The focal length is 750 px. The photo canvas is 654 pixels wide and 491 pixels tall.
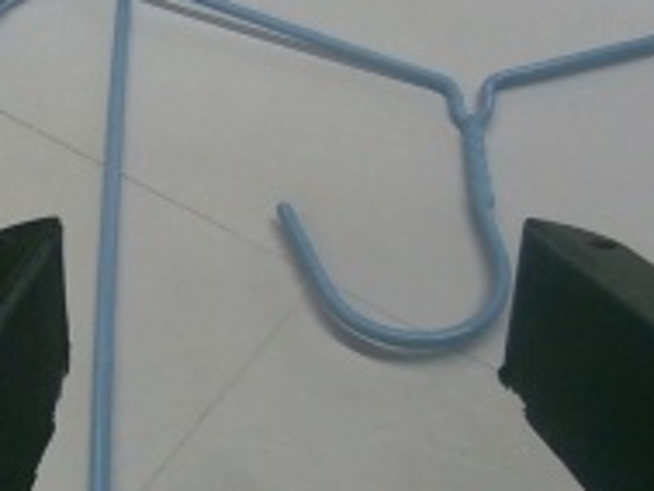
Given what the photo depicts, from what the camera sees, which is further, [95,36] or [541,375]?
[95,36]

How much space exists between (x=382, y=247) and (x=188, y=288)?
53 millimetres

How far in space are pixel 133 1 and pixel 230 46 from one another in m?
0.050

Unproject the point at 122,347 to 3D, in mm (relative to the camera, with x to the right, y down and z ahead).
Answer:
(-52, 26, 186)

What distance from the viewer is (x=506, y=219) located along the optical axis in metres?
0.213

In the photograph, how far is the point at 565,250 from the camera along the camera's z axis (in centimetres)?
9.5

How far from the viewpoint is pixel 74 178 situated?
223mm

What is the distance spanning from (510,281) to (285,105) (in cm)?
9.1

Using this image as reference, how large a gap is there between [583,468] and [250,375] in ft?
0.339

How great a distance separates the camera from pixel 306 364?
0.184 meters

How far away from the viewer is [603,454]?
0.283ft

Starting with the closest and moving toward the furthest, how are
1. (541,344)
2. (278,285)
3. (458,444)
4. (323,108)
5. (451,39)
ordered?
(541,344)
(458,444)
(278,285)
(323,108)
(451,39)

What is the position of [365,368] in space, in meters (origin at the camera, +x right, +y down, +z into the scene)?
(0.008, 0.029, 0.184)

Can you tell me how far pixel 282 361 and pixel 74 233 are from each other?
0.073 m

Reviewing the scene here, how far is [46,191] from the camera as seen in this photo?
0.219 meters

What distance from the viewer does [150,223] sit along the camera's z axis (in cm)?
21.2

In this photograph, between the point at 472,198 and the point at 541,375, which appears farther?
the point at 472,198

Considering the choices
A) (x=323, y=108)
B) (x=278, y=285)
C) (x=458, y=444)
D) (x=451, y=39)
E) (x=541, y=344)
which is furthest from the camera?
(x=451, y=39)

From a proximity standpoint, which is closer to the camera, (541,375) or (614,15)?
(541,375)

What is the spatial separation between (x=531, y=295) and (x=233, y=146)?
0.146 meters

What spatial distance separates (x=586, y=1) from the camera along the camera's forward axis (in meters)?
0.275

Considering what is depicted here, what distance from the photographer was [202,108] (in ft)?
0.793

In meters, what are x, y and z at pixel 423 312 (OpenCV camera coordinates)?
(0.023, 0.017, 0.194)
